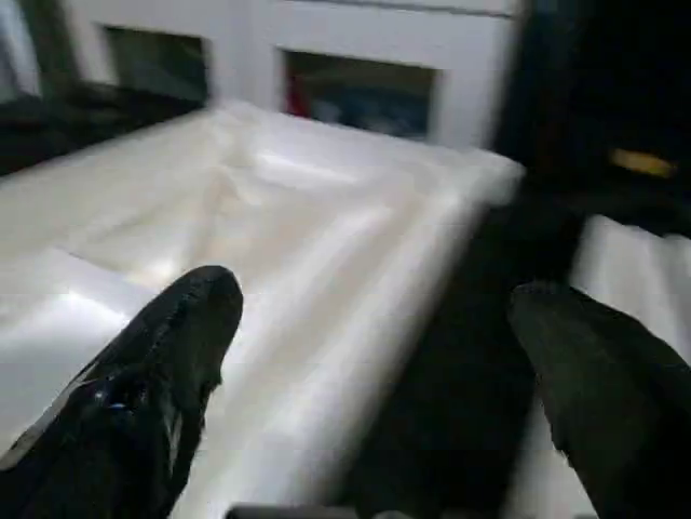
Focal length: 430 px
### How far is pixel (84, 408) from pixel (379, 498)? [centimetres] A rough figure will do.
19 cm

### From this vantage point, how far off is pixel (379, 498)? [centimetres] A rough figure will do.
21 cm

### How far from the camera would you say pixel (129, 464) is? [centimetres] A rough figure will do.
6 cm

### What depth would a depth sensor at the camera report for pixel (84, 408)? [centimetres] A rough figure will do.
6 cm

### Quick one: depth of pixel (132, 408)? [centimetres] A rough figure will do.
7 cm

